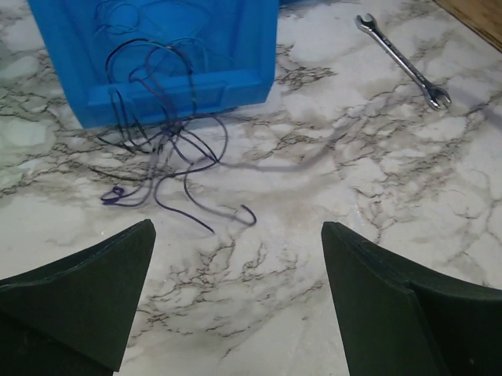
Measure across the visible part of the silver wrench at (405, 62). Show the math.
Real size ≈ 14.4 cm
Edge pixels: (363, 17), (445, 106)
Size in pixels = √((445 − 363)² + (106 − 17)²) = 121 px
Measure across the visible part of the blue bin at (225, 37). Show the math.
Real size ≈ 14.9 cm
Edge pixels: (53, 63), (274, 63)
Size in pixels = 274 − 53 = 221 px
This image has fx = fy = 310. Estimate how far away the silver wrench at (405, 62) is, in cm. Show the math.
Distance from the camera = focal length × real size / size in pixels = 310 × 14.4 / 121 = 36.9 cm
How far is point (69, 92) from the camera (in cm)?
20.1
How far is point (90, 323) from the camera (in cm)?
8.9
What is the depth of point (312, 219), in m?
0.276
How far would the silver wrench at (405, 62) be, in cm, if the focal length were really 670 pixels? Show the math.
Distance from the camera = focal length × real size / size in pixels = 670 × 14.4 / 121 = 79.7 cm
